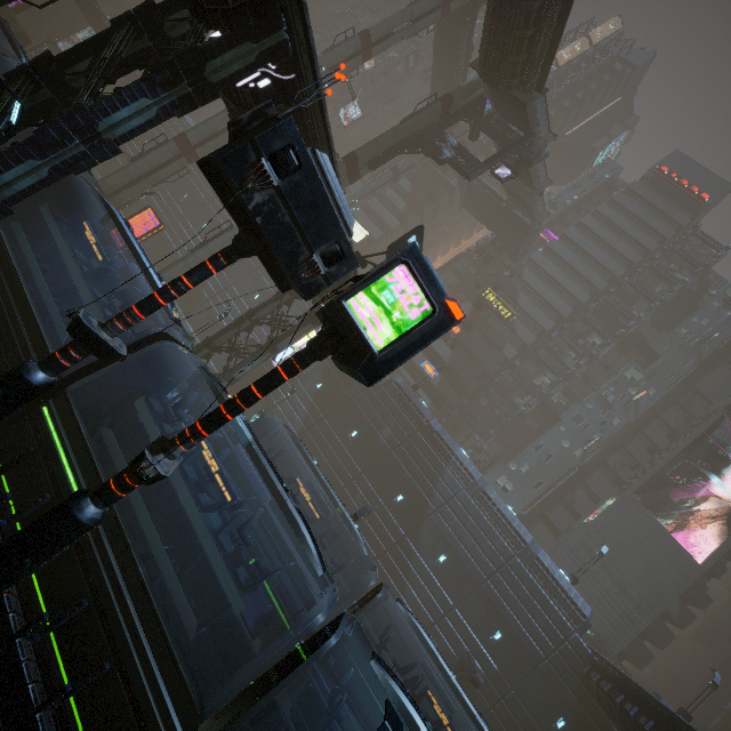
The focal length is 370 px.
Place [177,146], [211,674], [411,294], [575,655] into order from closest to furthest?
[411,294], [211,674], [575,655], [177,146]

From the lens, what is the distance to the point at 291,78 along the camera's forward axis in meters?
10.1

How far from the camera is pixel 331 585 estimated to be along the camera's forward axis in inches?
548

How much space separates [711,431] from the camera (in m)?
55.0

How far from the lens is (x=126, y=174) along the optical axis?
2847 cm

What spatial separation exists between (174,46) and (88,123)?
3.95 meters

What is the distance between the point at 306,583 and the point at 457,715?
21290 mm

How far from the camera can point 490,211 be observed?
156ft

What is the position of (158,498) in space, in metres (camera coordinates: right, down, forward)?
(-5.60, 3.60, 9.88)

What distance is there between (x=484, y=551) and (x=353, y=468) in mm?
12099

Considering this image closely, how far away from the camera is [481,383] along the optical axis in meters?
45.8

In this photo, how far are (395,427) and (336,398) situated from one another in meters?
6.15

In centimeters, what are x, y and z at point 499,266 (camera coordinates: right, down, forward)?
(1882, -1385, 5125)

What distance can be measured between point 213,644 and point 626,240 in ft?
194

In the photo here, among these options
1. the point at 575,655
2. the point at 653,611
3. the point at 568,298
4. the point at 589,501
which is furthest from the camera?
the point at 568,298

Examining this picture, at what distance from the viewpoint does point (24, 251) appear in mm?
11312

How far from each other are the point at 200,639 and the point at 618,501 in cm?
4340

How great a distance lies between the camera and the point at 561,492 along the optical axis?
4225 cm

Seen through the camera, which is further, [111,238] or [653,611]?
[653,611]

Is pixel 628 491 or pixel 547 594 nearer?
pixel 547 594

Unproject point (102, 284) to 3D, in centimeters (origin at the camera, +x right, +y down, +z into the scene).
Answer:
(-802, -245, 1113)

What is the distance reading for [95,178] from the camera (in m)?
42.8

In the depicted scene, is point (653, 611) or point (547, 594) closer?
point (547, 594)
